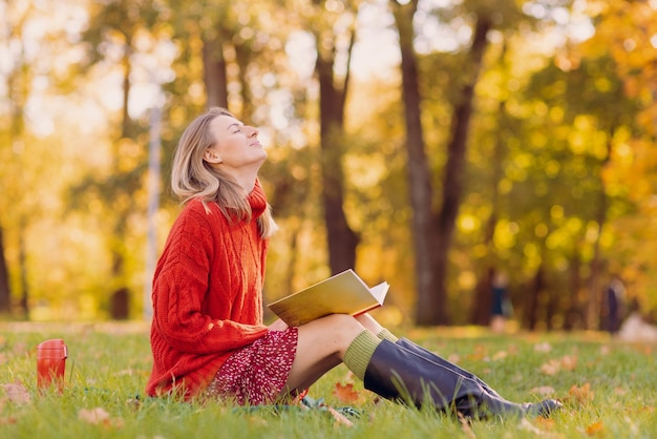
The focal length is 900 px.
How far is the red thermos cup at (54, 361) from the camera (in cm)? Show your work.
Endpoints: (59, 339), (58, 388)
Real size: about 22.6 cm
Size in pixels = sqrt((59 - 58)^2 + (388 - 339)^2) = 49 px
Depth = focal length * real size / size in pixels = 900 * 22.6 / 49 = 415.1 cm
